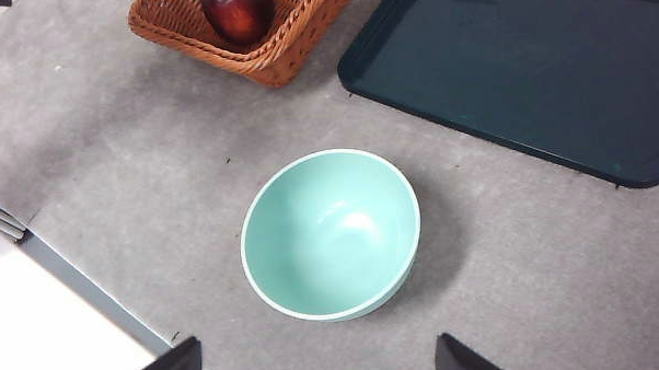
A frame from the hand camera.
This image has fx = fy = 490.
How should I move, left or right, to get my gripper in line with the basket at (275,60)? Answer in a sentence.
That's left.
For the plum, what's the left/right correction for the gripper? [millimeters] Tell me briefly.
70 millimeters to the left.
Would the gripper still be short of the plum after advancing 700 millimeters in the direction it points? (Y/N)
N
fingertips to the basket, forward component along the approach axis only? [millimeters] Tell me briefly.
About 314 millimeters.
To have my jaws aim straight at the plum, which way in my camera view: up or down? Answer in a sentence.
Shift up, then it points at the plum.
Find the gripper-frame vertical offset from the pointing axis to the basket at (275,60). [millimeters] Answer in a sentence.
Shift 58 millimeters up.
